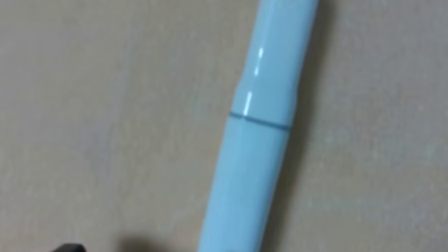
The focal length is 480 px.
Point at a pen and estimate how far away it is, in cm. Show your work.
Pixel: (249, 170)
Opposite edges: (220, 150), (282, 166)
Span in the image = sqrt((282 - 220)**2 + (166 - 150)**2) = 64 px
Physical span ~ 1.5 cm
Distance from the camera = focal length * physical span / span in the image = 480 * 1.5 / 64 = 11.2 cm
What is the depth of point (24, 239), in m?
0.131
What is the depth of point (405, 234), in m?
0.125
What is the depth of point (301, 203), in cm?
12.5
